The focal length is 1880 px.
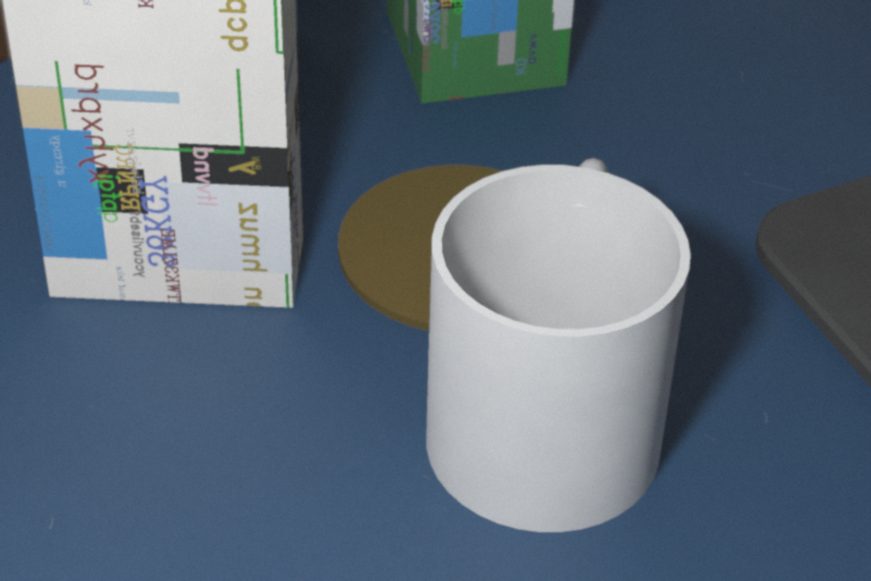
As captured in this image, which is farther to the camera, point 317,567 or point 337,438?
point 337,438

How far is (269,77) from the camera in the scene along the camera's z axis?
0.633 meters

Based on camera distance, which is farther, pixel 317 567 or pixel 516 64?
pixel 516 64

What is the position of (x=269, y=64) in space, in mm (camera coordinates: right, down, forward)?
(-56, -76, 629)

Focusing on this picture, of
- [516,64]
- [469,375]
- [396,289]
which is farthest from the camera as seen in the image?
[516,64]

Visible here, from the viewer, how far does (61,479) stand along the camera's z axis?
2.103 feet

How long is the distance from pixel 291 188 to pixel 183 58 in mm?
71

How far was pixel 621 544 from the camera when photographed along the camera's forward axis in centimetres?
62.6

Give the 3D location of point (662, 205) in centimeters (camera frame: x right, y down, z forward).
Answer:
(7.4, -2.8, 61.3)

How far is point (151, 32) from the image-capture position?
622 millimetres

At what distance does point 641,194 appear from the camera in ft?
2.023

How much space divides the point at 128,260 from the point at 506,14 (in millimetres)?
196

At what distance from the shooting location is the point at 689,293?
71.7cm

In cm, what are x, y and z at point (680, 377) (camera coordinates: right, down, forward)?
(8.9, 3.2, 68.4)

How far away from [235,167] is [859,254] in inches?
9.56

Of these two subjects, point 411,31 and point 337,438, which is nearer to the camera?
point 337,438

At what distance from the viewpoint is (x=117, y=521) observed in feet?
2.060

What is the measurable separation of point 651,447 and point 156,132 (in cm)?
20.2

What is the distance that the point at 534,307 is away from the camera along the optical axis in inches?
26.26

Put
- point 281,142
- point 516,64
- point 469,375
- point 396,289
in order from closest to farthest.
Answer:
point 469,375, point 281,142, point 396,289, point 516,64

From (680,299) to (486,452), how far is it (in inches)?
3.21

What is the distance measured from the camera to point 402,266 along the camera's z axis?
71.9 cm
